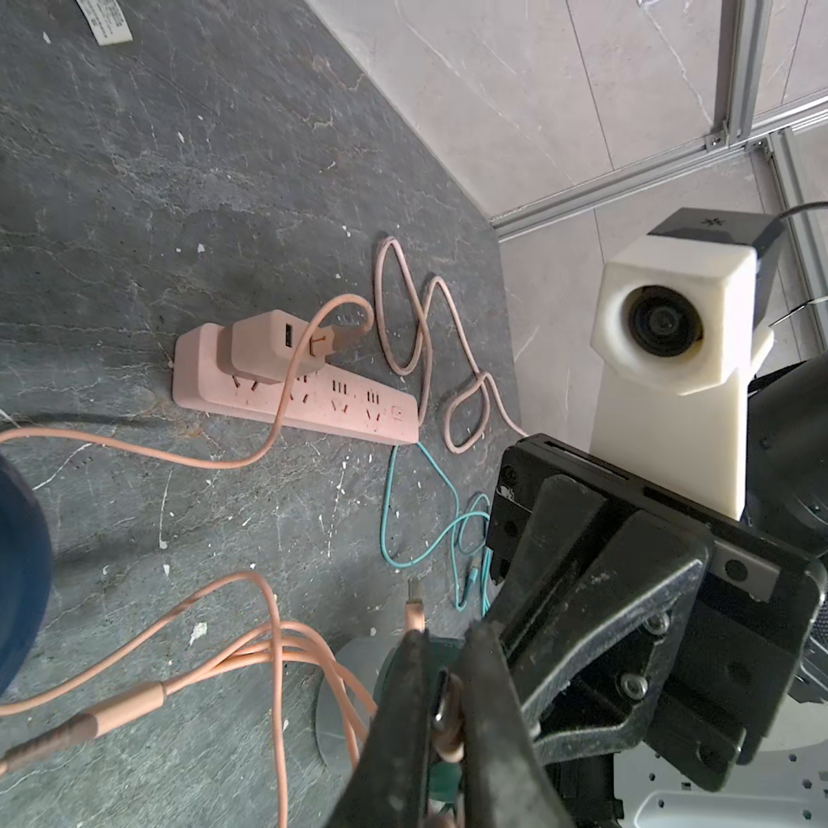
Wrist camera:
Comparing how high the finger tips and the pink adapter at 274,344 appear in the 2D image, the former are lower.
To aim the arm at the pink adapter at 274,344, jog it 9.1 cm left and 0.0 cm up.
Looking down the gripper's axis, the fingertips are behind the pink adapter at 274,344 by 16.7 cm.
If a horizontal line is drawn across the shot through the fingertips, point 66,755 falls below it.
